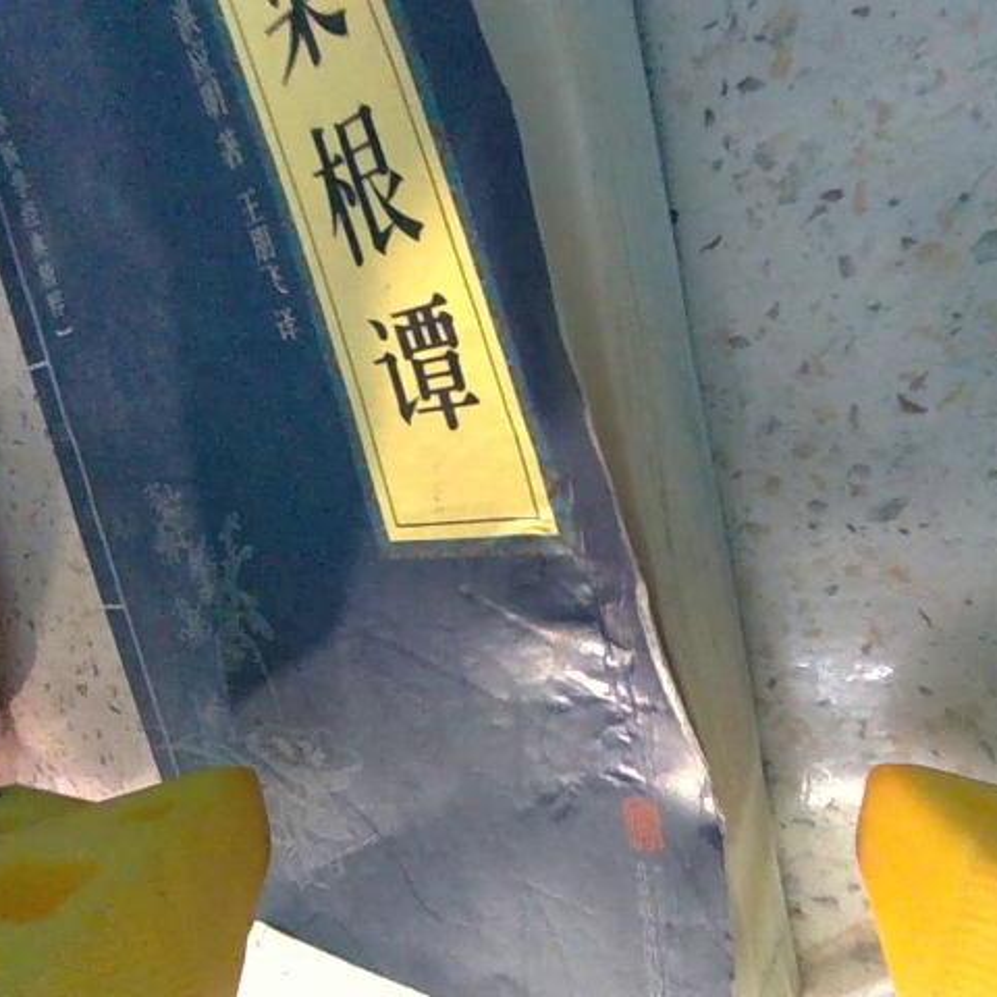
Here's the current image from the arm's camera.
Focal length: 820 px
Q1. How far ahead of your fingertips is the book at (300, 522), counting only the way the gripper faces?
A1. Approx. 0.045 metres

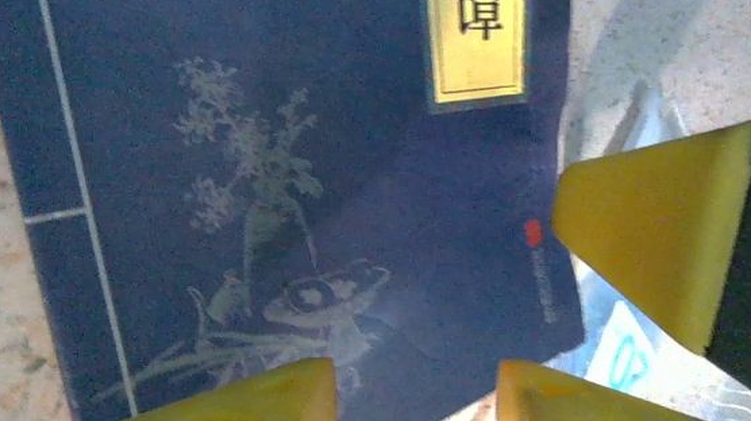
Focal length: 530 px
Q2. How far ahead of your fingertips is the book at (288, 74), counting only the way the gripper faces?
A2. Approx. 0.039 metres

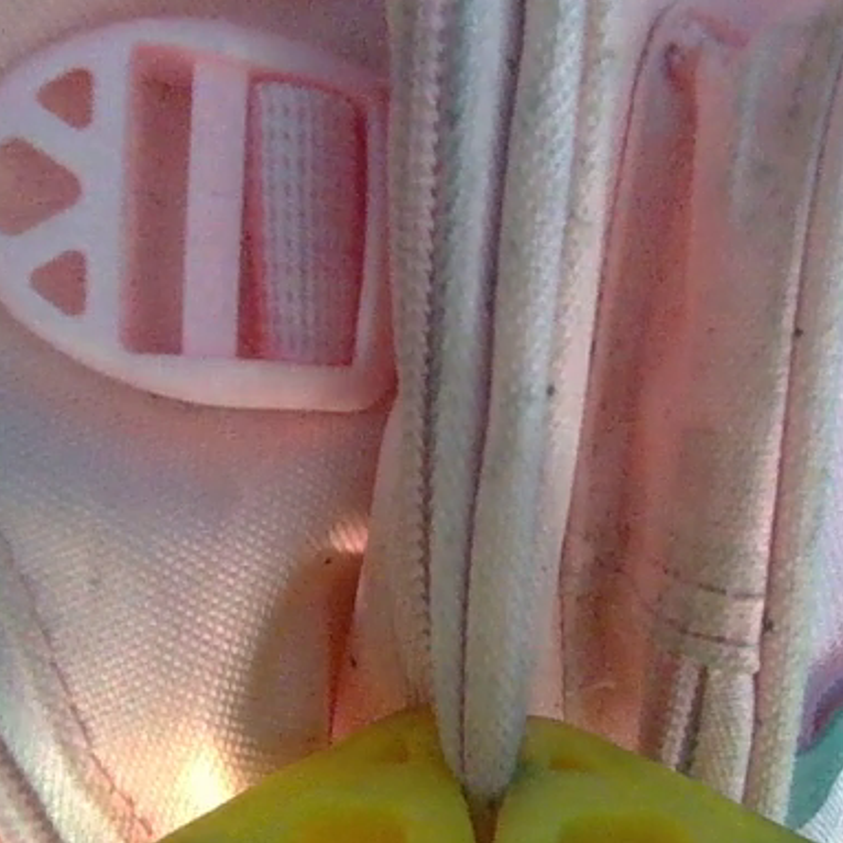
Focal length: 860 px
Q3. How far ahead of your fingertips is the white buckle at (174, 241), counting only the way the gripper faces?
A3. Approx. 0.013 metres

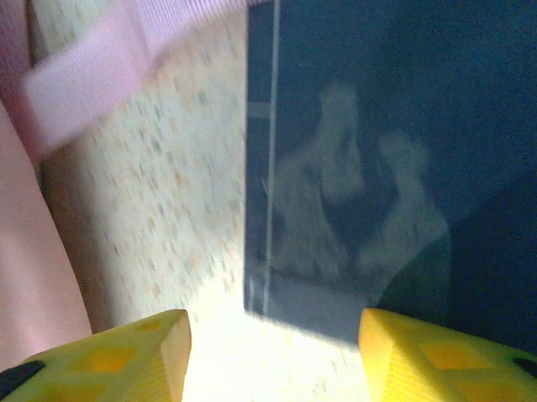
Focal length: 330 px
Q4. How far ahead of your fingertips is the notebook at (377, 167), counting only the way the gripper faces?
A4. Approx. 0.011 metres

